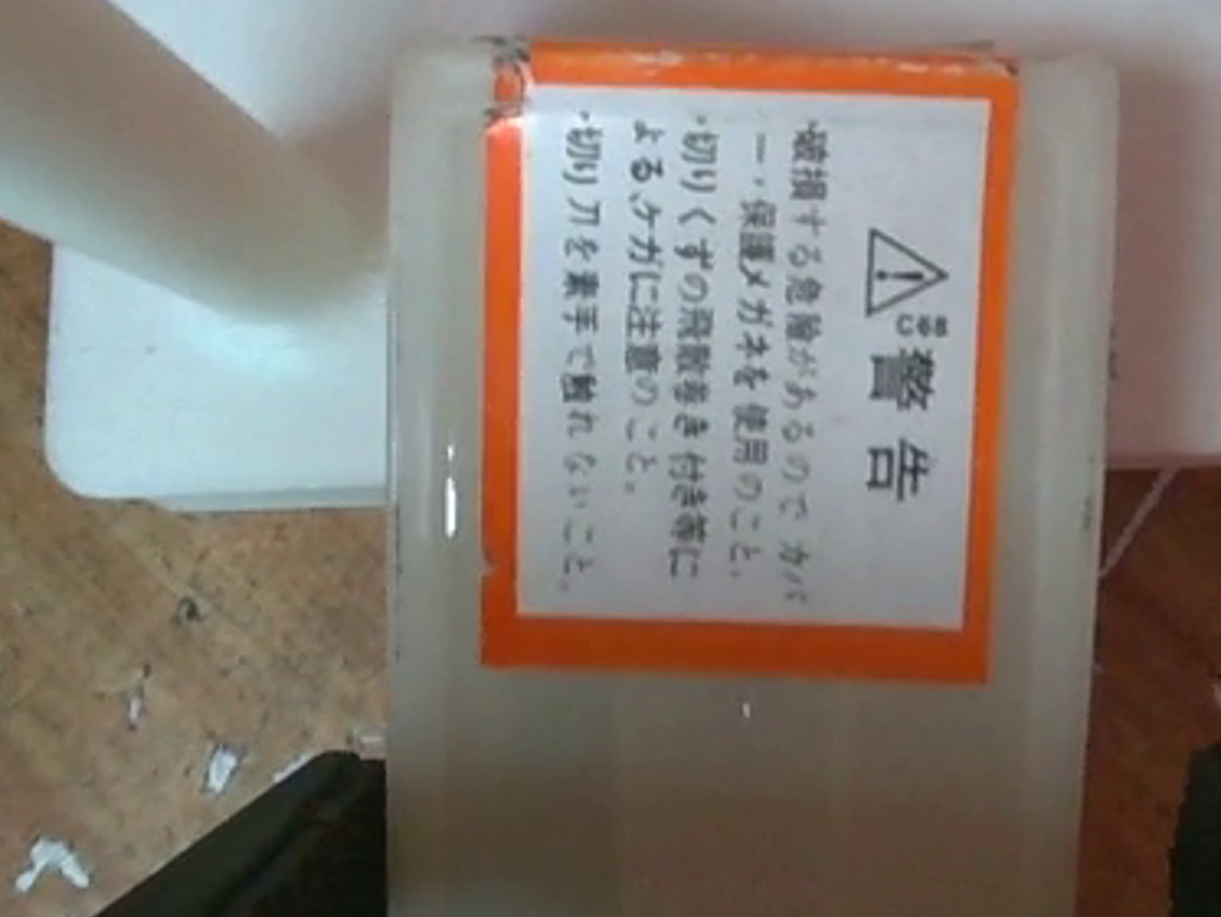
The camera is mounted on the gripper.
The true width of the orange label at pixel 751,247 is 3cm.
